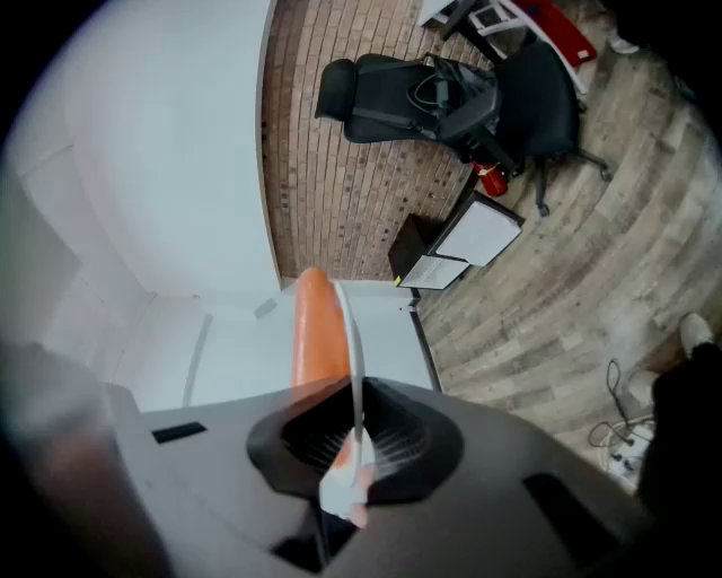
[INFO] the carrot at (314, 334)/the spot at pixel (413, 261) closer to camera: The carrot at (314, 334).
[INFO] the spot at pixel (283, 198) depth: 99 centimeters.
[INFO] viewer distance to the spot at pixel (469, 185): 102 centimeters.
[INFO] camera-to-spot at pixel (463, 340) distance: 117 centimeters.
[INFO] depth to the spot at pixel (292, 313): 153 centimeters.
